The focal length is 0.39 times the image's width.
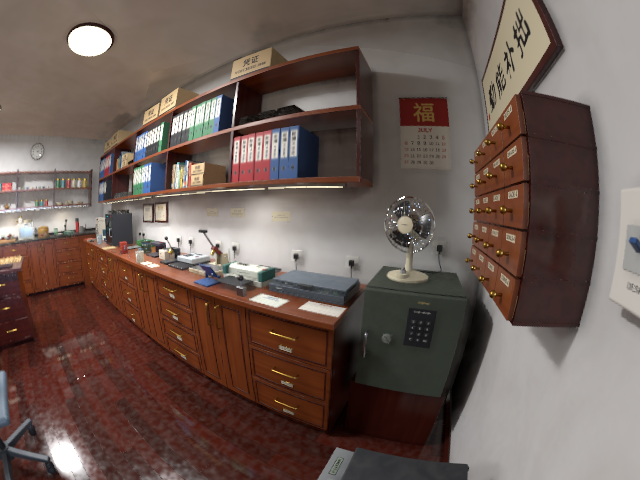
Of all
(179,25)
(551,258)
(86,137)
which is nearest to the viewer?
(551,258)

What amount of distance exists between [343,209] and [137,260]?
5.795 ft

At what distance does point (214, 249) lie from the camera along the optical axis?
165.7cm

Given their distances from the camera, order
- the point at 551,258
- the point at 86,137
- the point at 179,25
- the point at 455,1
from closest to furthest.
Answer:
the point at 551,258 < the point at 455,1 < the point at 179,25 < the point at 86,137

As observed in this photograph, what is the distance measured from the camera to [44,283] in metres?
2.12

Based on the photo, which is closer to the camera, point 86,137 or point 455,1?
point 455,1

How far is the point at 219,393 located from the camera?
4.592 feet

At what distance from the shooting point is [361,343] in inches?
41.32

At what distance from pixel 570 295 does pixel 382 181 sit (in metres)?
1.23

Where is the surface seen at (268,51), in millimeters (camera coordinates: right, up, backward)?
(-356, 1303, -1336)

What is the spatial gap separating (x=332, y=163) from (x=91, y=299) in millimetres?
3790

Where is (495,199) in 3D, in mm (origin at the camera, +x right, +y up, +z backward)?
(432, 100, -497)

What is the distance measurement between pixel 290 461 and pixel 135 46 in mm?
3151

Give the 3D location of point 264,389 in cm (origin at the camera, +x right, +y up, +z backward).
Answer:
(-32.6, -87.7, -124.2)

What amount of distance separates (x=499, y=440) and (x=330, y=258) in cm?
136.8

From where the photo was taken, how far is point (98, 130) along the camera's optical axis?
2766 millimetres

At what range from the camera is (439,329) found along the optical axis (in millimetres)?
896

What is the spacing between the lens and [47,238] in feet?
7.16

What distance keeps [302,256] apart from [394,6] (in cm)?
190.1

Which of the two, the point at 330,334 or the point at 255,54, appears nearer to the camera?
the point at 330,334

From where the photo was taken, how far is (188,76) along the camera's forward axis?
1.96 m

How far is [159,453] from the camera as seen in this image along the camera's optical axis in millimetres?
769

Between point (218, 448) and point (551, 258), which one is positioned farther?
point (218, 448)
